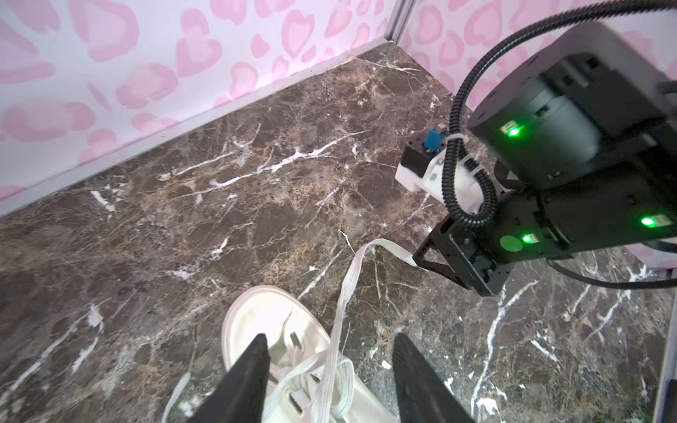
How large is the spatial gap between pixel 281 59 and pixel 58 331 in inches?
18.13

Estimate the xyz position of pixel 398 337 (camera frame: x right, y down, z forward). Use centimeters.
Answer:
(2.7, 4.5, 9.1)

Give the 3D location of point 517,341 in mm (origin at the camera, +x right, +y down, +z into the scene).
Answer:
(258, 167, 324)

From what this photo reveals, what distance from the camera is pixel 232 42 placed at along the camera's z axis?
35.3 centimetres

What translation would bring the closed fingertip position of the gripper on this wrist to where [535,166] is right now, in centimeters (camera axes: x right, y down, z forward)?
(12.7, -7.6, 5.1)

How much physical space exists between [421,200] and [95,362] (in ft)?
1.45

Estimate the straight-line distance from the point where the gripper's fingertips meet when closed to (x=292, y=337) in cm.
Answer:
15.4

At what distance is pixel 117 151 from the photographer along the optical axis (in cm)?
33.0

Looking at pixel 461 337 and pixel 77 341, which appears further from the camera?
pixel 461 337

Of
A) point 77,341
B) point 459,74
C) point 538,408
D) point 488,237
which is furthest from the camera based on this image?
point 459,74

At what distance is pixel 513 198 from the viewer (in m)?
0.19

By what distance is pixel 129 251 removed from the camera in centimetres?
27.9

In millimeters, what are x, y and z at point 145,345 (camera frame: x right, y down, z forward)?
(-190, 131, 246)

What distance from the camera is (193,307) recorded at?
0.27m

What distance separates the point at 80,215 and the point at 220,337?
0.721 ft

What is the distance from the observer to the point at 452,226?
0.21 meters

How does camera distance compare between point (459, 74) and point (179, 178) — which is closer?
point (179, 178)

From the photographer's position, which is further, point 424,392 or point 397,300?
point 397,300

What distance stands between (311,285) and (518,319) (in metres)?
0.30

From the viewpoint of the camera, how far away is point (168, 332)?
10.03 inches

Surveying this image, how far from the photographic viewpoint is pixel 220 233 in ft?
1.01

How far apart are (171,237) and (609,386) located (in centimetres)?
61.1

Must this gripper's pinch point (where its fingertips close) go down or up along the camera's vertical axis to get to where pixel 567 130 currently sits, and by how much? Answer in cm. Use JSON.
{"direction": "up", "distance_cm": 9.1}

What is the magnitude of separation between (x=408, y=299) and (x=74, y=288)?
1.268 ft

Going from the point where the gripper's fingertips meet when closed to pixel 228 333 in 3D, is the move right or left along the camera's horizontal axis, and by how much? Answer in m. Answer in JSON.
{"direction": "left", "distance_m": 0.095}

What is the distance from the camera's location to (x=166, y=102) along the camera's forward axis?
0.35m

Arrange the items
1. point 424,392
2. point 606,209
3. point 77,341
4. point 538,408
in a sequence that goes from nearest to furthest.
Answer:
point 424,392 < point 606,209 < point 77,341 < point 538,408
